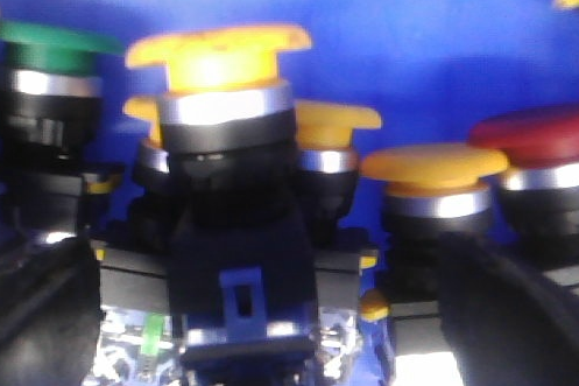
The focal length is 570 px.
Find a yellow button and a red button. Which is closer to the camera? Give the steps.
Yellow button: pixel (234, 56), depth ≈ 11.5 cm
Red button: pixel (545, 137), depth ≈ 14.1 cm
Comparison: 11.5 < 14.1
Answer: yellow button
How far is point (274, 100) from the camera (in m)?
0.117
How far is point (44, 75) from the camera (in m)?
0.145
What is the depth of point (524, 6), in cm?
17.0
